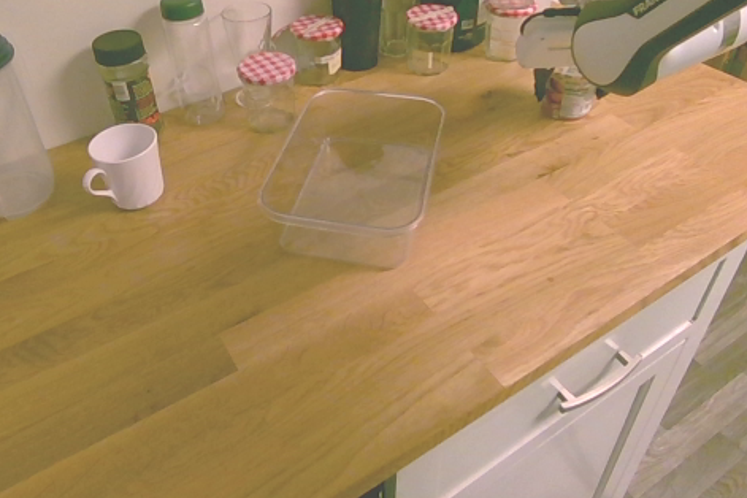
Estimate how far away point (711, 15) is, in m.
0.492
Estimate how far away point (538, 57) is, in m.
0.796
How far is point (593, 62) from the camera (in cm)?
60.6
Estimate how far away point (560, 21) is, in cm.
75.6
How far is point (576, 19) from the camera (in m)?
0.747
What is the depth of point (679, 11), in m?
0.513
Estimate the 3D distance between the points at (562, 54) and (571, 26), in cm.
4.7
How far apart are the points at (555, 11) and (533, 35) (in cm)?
3.6
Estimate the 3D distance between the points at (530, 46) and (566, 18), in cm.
5.2
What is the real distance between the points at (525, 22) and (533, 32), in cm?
1.5
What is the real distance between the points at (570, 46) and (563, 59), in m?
0.023
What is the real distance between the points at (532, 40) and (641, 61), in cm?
21.1
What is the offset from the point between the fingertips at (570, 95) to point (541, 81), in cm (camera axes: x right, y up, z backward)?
-5.9, 1.4, 5.2
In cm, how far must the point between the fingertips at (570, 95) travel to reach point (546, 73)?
9.3
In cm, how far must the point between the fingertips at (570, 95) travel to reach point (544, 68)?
10.4
